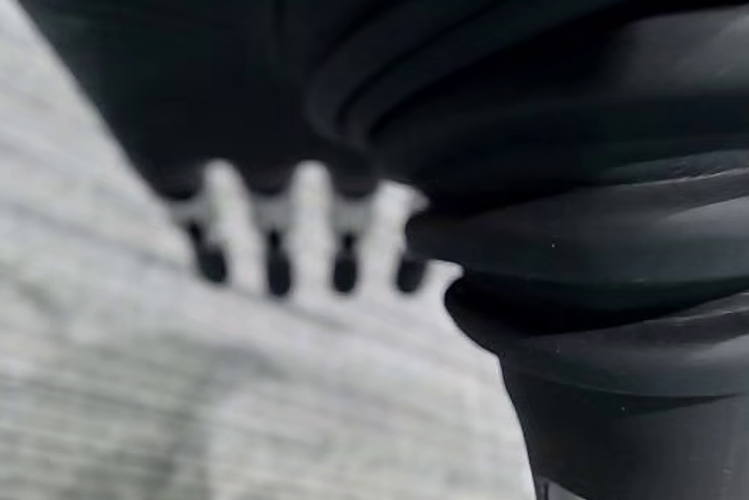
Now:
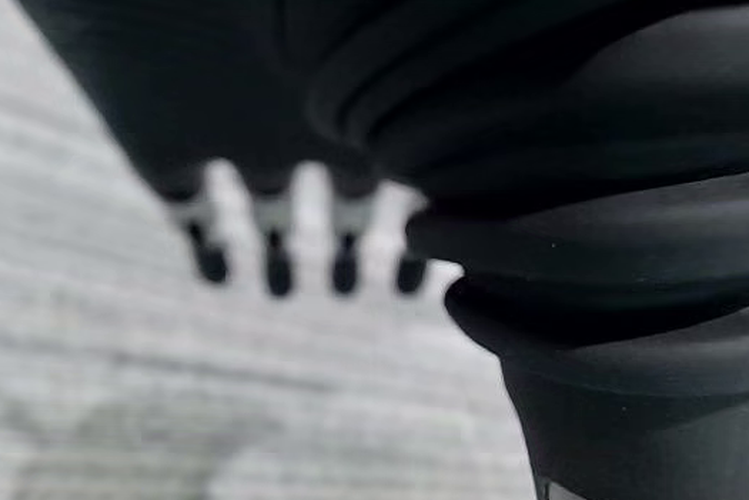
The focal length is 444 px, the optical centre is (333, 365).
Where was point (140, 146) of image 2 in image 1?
on the gripper
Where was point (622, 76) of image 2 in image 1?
on the gripper
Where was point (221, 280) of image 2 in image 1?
on the gripper
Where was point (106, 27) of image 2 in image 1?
on the gripper
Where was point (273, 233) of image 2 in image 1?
on the gripper
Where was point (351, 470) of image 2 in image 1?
[346, 406]
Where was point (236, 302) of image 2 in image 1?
hidden
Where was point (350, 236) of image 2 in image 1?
on the gripper
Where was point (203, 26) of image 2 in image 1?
on the gripper
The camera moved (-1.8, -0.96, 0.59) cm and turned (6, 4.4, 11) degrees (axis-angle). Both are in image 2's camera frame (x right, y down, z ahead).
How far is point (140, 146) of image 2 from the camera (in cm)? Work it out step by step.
In image 1: it moves with the camera, so can't triangulate
Depth: about 9.6 cm
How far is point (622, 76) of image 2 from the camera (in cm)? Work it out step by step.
In image 1: it moves with the camera, so can't triangulate
Depth: about 5.0 cm
